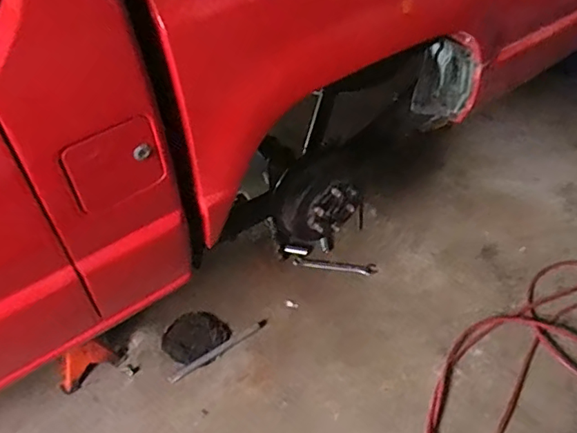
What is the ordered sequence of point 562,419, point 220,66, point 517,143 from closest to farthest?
1. point 220,66
2. point 562,419
3. point 517,143

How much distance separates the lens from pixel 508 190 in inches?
88.27

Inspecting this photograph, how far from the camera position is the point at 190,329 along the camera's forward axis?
1.693 metres

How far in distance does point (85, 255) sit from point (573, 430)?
4.433 ft

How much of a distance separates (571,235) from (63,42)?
187.9 cm

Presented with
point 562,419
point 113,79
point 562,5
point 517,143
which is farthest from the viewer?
point 517,143

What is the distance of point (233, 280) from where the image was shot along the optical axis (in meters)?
1.830

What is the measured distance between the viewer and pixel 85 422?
1.510m

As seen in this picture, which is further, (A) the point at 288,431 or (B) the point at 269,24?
(A) the point at 288,431

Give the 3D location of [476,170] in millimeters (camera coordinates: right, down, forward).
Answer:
(818, -201, 2318)

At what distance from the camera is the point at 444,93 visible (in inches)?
62.69

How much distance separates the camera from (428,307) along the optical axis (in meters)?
1.814

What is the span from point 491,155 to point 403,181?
1.588 ft

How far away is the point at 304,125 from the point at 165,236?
33.17 inches

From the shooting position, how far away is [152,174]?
933 mm

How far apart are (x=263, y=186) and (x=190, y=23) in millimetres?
1217

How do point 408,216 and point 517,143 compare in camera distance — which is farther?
point 517,143

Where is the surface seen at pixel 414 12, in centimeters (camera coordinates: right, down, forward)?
(26.0, -42.0, 110.1)

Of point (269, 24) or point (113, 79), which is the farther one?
point (113, 79)

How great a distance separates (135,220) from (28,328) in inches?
11.85

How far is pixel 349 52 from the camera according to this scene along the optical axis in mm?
1060

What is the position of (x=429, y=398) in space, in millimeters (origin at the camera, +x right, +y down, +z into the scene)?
(412, 531, 1557)

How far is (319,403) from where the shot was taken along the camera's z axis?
1559 millimetres
